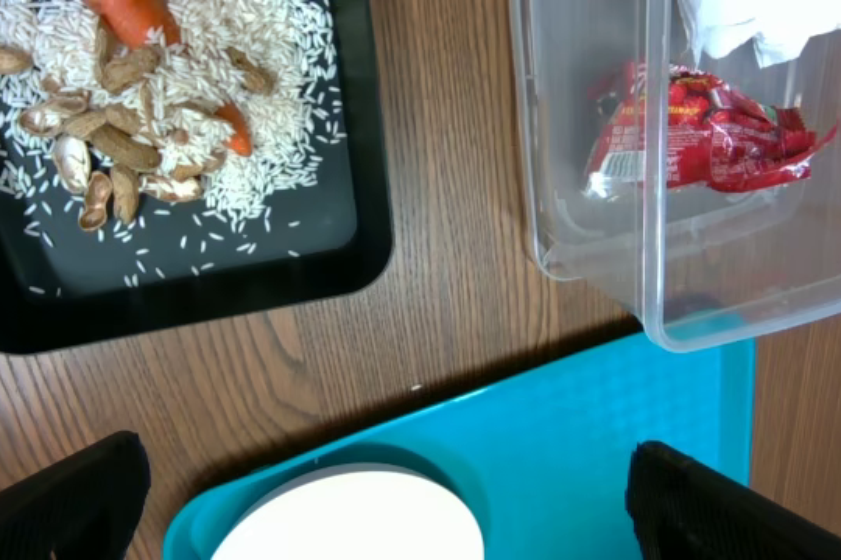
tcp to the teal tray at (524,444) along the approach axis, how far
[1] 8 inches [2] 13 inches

1

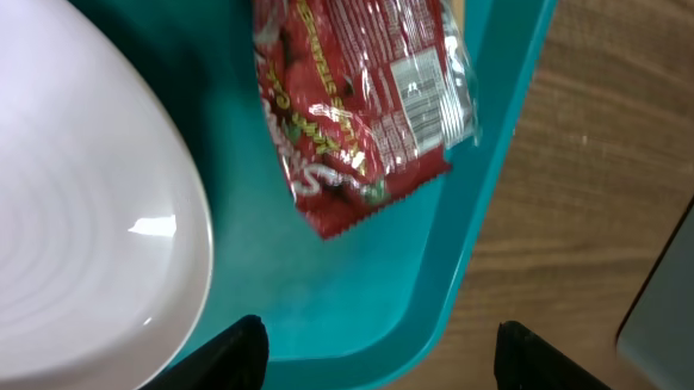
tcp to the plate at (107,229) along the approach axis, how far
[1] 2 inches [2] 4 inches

1

